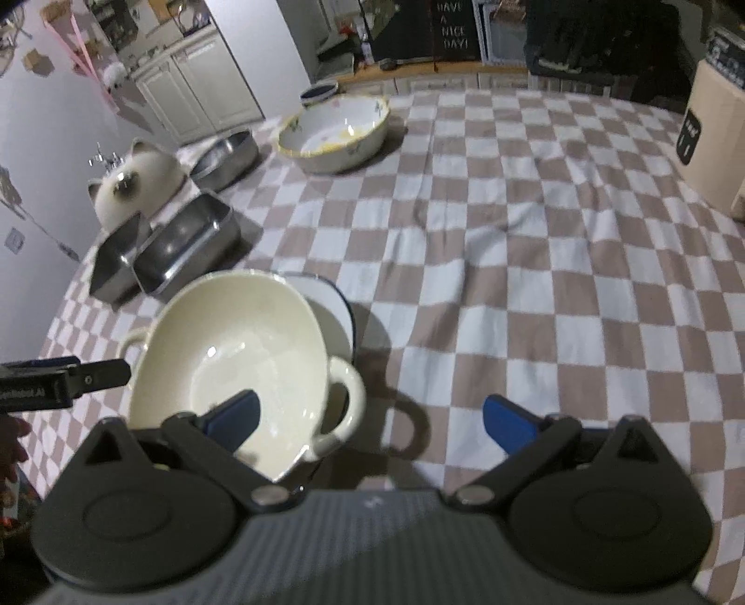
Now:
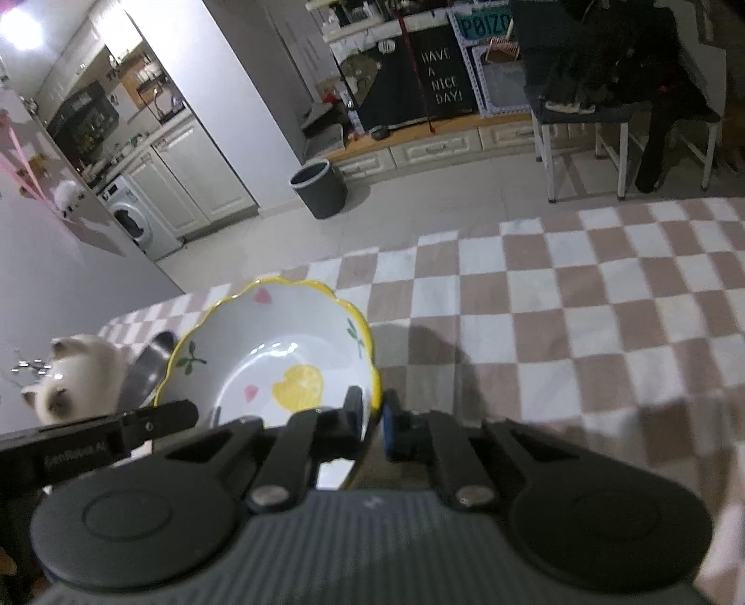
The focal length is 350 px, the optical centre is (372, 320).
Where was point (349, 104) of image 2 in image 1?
[364, 37]
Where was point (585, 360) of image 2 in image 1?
[505, 138]
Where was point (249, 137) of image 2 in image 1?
[267, 54]
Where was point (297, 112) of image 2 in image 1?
[314, 38]
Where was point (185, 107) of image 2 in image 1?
[210, 23]
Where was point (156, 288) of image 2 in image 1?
hidden
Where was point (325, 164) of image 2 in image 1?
[334, 86]
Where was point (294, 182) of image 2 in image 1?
[303, 97]
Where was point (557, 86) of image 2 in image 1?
[552, 48]
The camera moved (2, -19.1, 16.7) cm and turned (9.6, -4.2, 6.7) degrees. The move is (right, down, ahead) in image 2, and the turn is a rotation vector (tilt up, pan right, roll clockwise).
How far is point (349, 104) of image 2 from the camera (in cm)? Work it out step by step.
In image 1: (364, 37)
Lens distortion: too large to triangulate
Estimated depth ≈ 157.1 cm
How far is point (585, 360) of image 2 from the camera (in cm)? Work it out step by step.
In image 1: (505, 138)
Lens distortion: too large to triangulate
Estimated depth ≈ 18.7 cm
